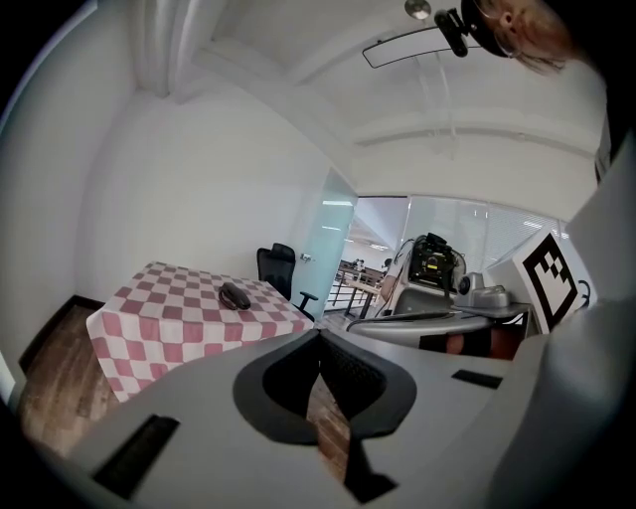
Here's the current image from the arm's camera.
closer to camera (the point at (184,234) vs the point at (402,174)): the point at (184,234)
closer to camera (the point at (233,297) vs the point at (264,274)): the point at (233,297)
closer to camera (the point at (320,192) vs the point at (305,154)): the point at (305,154)
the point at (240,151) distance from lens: 4.0 ft
